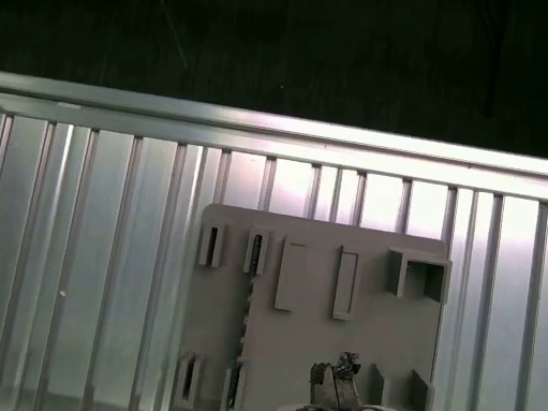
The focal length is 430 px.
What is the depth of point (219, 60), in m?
1.19
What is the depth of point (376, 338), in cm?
35.0
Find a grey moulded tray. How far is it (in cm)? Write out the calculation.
Location: (289, 292)
Edges: (186, 316), (434, 353)
Size in the image = √((434 - 186)² + (353 - 316)²) = 251 px
Actual size ≈ 20.8 cm
Depth = focal length · actual size / size in the image = 430 · 20.8 / 251 = 35.6 cm
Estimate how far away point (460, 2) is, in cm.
121.4
